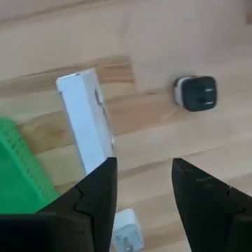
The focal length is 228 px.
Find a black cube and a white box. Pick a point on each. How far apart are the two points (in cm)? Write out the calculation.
Black cube: pixel (195, 94), depth ≈ 21.5 cm
White box: pixel (86, 131), depth ≈ 14.1 cm
Offset in the image plane ≈ 9.7 cm
Depth offset = 21.5 - 14.1 = 7.4 cm
Total distance = √(offset in the image plane² + depth offset²) = √(9.7² + 7.4²) = 12.2 cm
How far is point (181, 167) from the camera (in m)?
0.09
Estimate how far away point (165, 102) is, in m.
0.26
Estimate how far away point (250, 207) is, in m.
0.06
